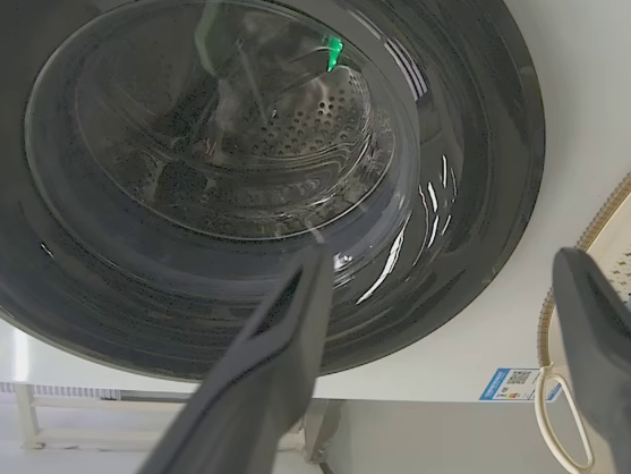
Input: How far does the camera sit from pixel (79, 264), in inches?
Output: 20.3 inches
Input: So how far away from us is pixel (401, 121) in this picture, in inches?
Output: 17.4 inches
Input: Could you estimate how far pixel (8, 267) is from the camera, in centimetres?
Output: 48.1 centimetres
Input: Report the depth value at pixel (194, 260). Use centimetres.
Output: 54.5 centimetres
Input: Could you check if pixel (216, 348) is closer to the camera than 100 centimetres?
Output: yep
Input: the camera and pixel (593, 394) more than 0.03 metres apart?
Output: yep
